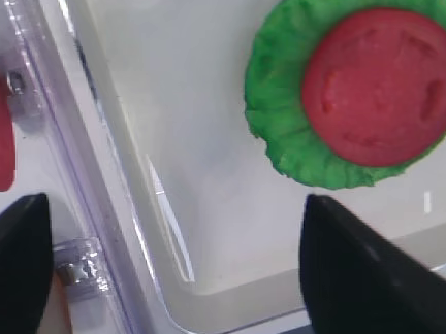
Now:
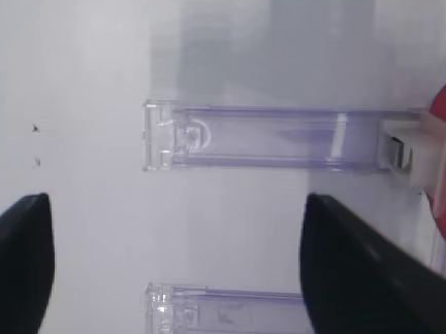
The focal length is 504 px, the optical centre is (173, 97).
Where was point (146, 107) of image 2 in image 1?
out of view
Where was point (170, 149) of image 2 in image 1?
out of view
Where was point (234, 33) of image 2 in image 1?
out of view
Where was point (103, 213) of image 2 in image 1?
out of view
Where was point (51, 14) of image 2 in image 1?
out of view
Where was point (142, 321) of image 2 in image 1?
out of view
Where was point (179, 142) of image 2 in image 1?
out of view
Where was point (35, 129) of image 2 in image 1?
out of view
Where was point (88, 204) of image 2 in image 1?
out of view
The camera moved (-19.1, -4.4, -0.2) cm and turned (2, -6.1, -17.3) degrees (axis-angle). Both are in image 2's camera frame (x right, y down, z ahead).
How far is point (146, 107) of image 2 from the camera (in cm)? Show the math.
Same point in image 1: out of view, so can't triangulate
Depth by eye ≈ 28.2 cm
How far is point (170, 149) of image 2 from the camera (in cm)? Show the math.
Same point in image 1: out of view, so can't triangulate
Depth by eye ≈ 28.7 cm
